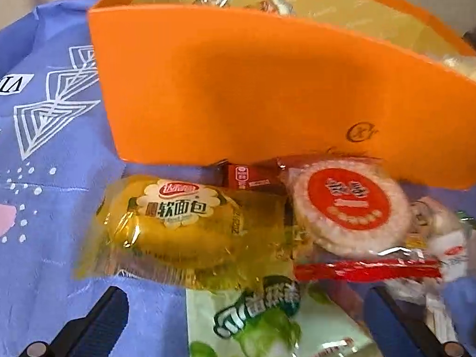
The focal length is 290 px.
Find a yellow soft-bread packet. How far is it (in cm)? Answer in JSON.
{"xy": [196, 236], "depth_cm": 13.2}
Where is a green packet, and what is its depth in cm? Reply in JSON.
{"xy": [263, 350], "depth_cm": 12.3}
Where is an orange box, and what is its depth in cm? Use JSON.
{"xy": [201, 86], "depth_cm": 14.0}
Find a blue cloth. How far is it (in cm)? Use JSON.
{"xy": [22, 160], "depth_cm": 18.4}
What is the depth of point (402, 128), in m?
0.166
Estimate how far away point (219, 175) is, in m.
0.191
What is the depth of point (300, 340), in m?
0.121
